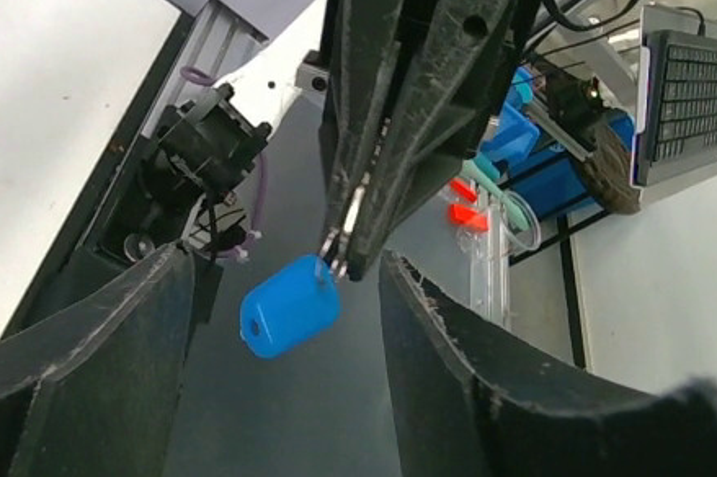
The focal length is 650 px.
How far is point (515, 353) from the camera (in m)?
0.085
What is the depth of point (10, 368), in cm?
8.0
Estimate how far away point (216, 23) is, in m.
0.820
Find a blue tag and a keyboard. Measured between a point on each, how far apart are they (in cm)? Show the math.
Blue tag: pixel (294, 304), depth: about 17.0 cm
Keyboard: pixel (690, 72), depth: about 63.3 cm
Gap across the image: about 41.3 cm
Depth gap = 63.3 - 17.0 = 46.3 cm
Total distance = sqrt(gap across the image^2 + depth gap^2) = sqrt(41.3^2 + 46.3^2) = 62.0 cm
